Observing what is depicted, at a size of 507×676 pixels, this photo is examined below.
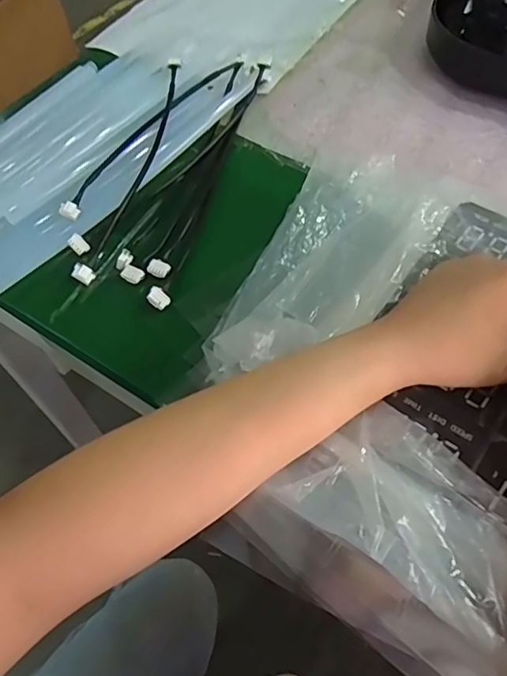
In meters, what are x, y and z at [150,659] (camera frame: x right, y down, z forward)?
(-0.100, 0.313, 0.521)

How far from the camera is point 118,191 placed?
429 millimetres

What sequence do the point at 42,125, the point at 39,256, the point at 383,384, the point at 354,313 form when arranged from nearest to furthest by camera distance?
the point at 383,384 < the point at 354,313 < the point at 39,256 < the point at 42,125

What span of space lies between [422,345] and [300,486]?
0.332 feet

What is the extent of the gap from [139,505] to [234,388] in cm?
7.8

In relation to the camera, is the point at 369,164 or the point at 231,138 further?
the point at 231,138

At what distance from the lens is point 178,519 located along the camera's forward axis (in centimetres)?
28.0

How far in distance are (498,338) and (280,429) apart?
127 millimetres

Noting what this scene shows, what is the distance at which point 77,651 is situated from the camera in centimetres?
53.4

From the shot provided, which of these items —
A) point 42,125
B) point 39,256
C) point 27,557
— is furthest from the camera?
point 42,125

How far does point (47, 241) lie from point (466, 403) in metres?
0.314

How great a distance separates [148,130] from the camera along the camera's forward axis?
0.466 meters

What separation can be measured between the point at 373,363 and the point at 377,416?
0.129ft

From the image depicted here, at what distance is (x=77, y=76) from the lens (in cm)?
49.9

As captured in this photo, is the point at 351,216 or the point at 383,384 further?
the point at 351,216

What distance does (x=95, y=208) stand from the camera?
42.1 cm

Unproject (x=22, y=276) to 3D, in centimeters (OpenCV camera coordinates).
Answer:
(-17.1, -4.5, 39.6)

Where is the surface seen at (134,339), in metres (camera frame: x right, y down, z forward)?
(-0.080, 0.001, 0.362)

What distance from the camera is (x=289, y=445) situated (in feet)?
0.941

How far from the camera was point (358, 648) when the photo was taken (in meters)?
0.922

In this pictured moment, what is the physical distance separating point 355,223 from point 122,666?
0.461m

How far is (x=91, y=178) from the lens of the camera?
433 mm

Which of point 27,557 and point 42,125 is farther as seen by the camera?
point 42,125
